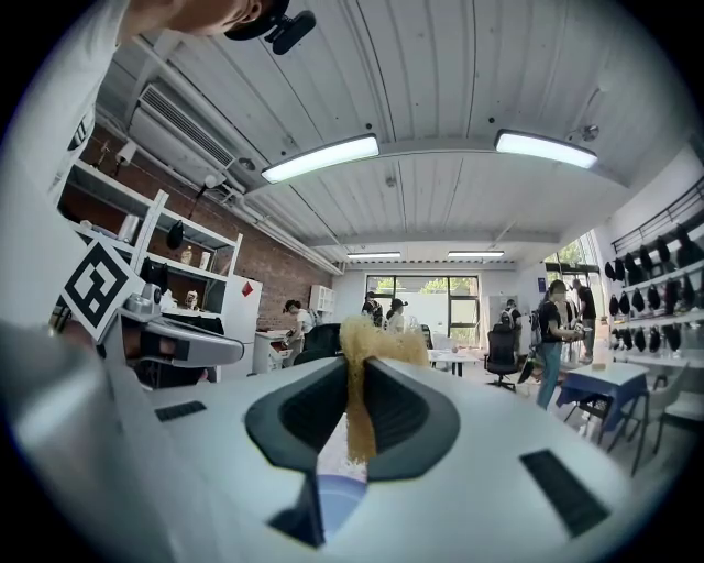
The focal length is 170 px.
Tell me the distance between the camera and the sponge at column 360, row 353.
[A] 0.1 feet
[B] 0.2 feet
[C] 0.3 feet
[C]
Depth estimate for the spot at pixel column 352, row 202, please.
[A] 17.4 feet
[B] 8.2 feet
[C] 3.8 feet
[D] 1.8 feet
[B]
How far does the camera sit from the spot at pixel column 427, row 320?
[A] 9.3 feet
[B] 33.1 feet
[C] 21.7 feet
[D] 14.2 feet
[D]
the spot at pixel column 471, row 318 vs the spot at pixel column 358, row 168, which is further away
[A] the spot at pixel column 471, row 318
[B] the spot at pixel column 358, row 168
[A]
